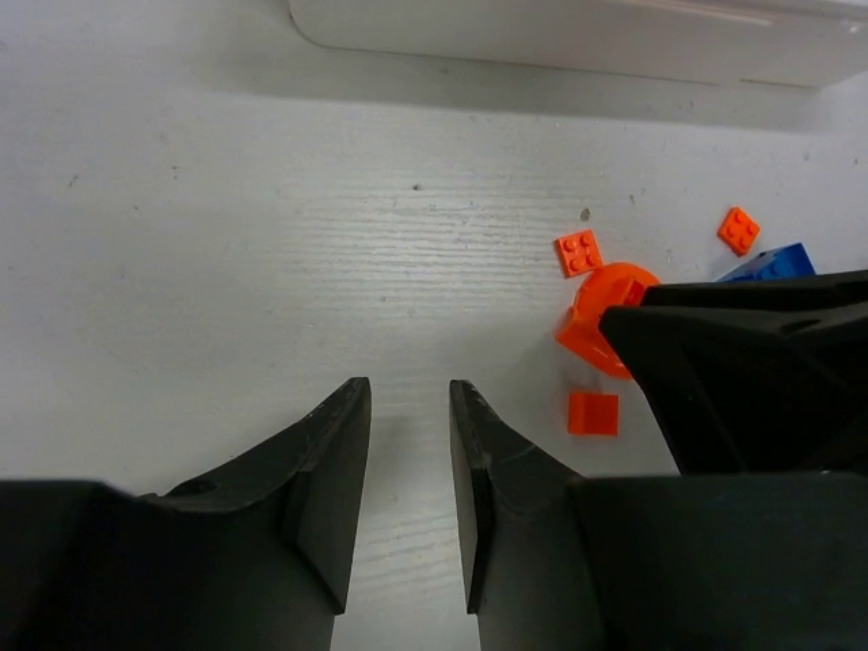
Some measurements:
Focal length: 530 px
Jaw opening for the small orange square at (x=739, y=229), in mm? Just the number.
16
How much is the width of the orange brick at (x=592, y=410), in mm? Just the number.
19
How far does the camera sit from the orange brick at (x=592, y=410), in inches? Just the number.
7.9
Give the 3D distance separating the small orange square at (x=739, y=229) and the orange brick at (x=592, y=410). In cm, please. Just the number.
11.2
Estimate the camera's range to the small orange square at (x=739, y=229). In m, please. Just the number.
0.234
